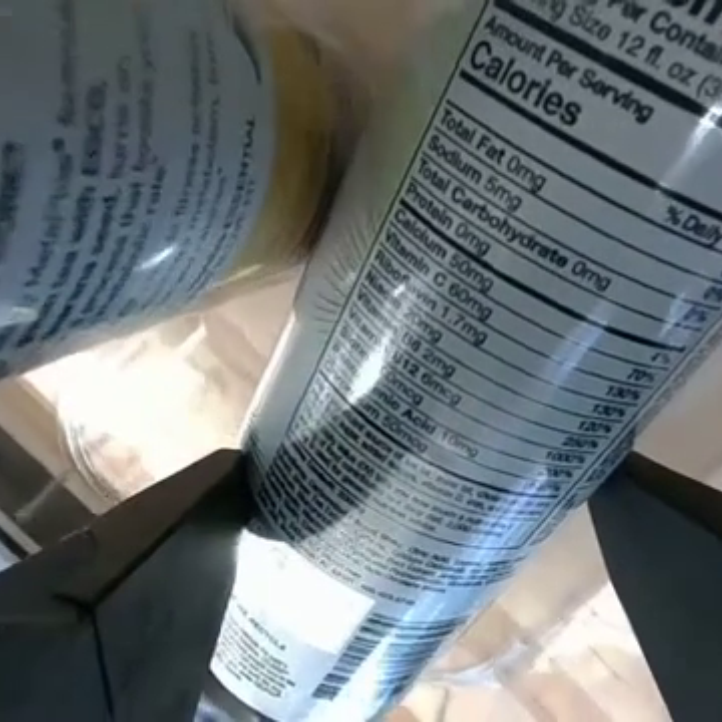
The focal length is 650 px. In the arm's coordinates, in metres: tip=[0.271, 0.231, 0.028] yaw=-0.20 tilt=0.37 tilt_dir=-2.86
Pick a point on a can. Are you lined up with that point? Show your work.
Can: pixel (626, 147)
Spot straight below the gripper: (429, 480)
Offset right in the picture ≈ 0.021 m
Offset up in the picture ≈ 0.058 m
Picture right, in the arm's axes = (cos(yaw), sin(yaw)) = (cos(-0.20), sin(-0.20)) = (0.980, -0.199)
Picture up, in the arm's axes = (-sin(yaw), cos(yaw)) = (0.199, 0.980)
Move = offset right * picture right + offset up * picture up = 0.021 * (0.980, -0.199) + 0.058 * (0.199, 0.980) = (0.032, 0.053) m
New position = tip + move = (0.271, 0.231) + (0.032, 0.053) = (0.303, 0.284) m
Length of the move = sqrt(0.032^2 + 0.053^2) = 0.062 m
Lined up (within 0.02 m)? 0.062 >= 0.02, so no
